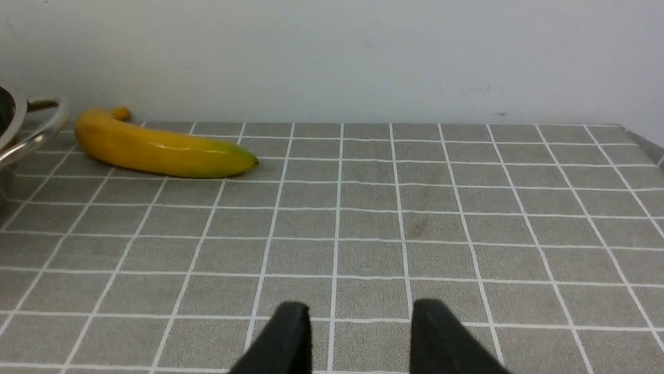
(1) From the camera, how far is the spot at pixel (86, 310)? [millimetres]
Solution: 369 millimetres.
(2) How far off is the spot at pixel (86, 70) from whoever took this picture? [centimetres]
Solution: 58.0 centimetres.
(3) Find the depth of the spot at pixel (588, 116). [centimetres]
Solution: 59.0 centimetres.
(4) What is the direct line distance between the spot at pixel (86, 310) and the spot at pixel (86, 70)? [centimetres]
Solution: 29.7 centimetres.
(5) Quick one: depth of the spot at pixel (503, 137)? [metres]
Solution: 0.562 metres.
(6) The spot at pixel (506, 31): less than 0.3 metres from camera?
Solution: Nope.
